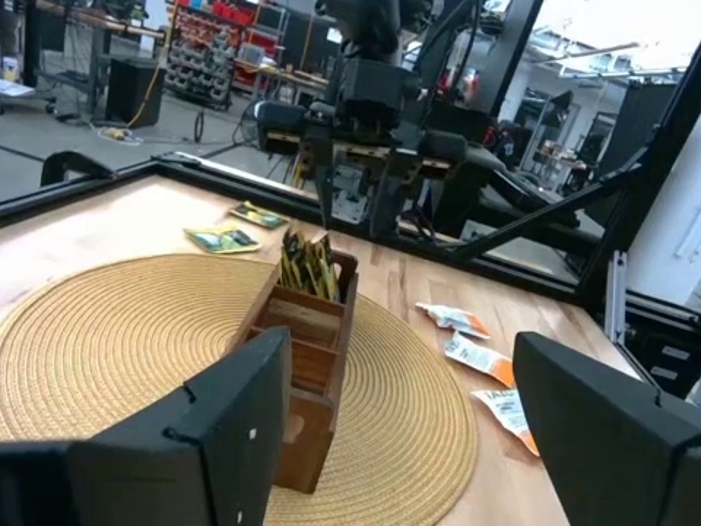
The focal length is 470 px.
**Question:** Guess how far the spot at column 225, row 200 is from the lens. (Unit: cm) Roughly is fine. Spell it out.
**Answer:** seventy-one centimetres

**Question:** depth check: the spot at column 678, row 458 beyond the spot at column 532, row 497?
**Answer:** nope

**Question:** Tell me if the spot at column 320, row 441 is nearer to the camera than 60 centimetres.
**Answer:** yep

**Question:** Roughly how much farther back than the spot at column 254, row 402 is the spot at column 355, row 155, in cm? Roughly is fine. Spell it out.
**Answer:** thirty-five centimetres

**Question:** Would you say the spot at column 570, row 472 sits under 5.2 centimetres away from the camera?
**Answer:** nope

**Question:** I'd like to know the distance between the spot at column 254, row 402 and the spot at column 320, row 441. (Unit: cm) Roughly is fine. Spell it out.
**Answer:** nineteen centimetres

